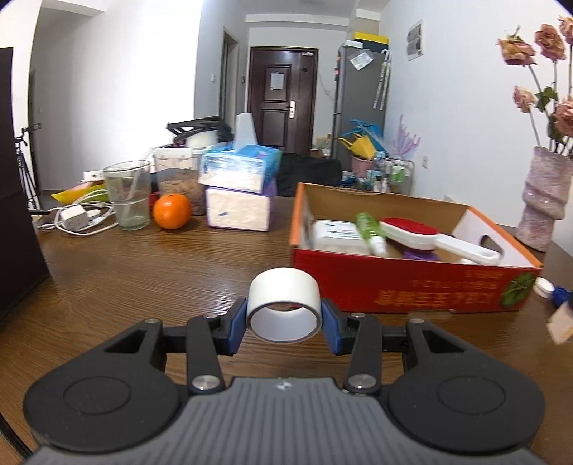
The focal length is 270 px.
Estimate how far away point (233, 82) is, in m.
3.472
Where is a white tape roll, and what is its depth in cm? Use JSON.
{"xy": [293, 286], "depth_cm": 13.7}
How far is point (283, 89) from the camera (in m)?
4.058
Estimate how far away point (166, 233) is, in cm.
39.6
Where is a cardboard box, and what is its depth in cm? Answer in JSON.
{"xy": [372, 284], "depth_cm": 24.1}
